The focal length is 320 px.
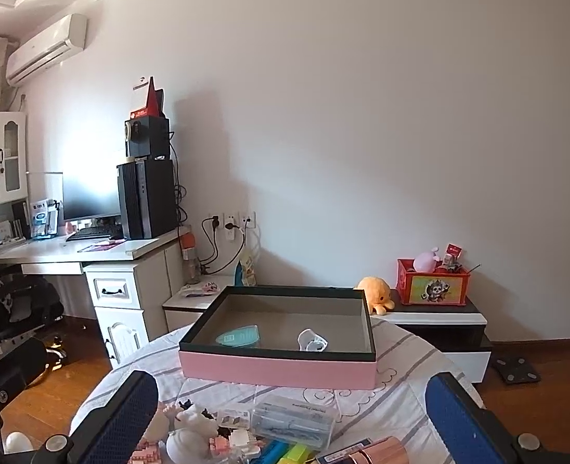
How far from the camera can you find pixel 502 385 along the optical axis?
4.091 feet

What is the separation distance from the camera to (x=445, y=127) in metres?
1.432

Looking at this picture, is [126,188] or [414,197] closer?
[126,188]

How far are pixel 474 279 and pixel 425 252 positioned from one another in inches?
13.38

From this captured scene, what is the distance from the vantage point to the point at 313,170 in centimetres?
157.7

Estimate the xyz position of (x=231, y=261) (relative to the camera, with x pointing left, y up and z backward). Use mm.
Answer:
(289, -156, -1703)

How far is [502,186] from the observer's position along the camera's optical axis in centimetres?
141.8

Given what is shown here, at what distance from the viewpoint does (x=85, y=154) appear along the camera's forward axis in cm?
177.3

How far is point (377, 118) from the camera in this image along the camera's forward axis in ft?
4.877

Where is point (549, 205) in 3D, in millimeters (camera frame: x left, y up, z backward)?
(-1499, 227, -1367)

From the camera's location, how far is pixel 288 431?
0.946 feet

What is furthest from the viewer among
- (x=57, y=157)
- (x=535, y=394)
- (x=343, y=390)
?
(x=57, y=157)

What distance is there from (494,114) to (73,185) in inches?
95.00

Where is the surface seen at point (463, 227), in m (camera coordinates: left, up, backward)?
(-0.926, 0.054, -1.491)

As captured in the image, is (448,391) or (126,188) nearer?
(448,391)

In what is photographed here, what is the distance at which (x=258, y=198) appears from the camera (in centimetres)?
164.3

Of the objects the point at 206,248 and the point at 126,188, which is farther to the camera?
the point at 206,248

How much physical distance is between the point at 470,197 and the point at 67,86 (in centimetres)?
263.8

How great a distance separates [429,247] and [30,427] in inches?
88.82

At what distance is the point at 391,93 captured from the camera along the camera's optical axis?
1455 mm

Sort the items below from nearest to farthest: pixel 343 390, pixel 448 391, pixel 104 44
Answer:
1. pixel 448 391
2. pixel 343 390
3. pixel 104 44

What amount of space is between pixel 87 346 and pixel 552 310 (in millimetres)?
3062

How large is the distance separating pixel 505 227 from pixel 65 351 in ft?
9.251
